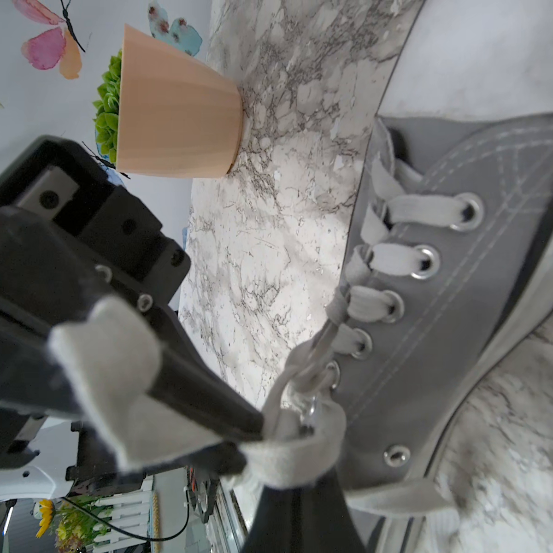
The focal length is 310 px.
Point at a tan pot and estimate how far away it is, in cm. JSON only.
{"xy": [180, 114], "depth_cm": 31.2}
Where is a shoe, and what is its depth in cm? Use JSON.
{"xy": [515, 127], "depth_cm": 7.6}
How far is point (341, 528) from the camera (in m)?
0.061
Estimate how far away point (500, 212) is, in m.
0.080
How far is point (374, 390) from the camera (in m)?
0.100
